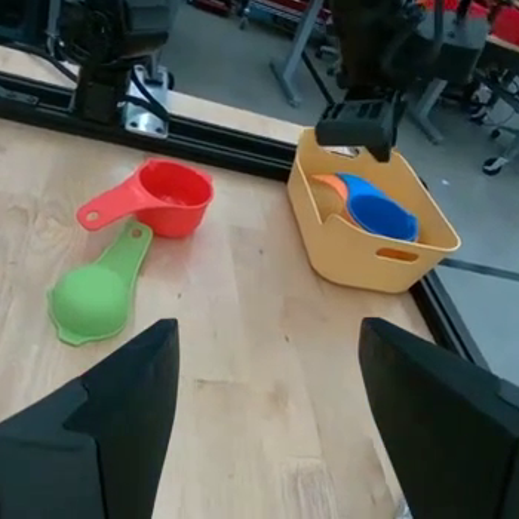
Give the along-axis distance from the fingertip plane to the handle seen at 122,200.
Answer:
31.0cm.
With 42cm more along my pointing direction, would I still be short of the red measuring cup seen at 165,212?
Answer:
No.
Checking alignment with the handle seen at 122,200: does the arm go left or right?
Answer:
Left.
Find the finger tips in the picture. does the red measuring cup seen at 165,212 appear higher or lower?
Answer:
Higher.
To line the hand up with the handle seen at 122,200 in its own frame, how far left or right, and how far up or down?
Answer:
Left by 9.7cm and down by 4.6cm.
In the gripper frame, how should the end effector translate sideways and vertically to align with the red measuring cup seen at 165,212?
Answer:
Left by 6.2cm and down by 6.0cm.
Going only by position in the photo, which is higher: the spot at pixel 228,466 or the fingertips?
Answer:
The fingertips.
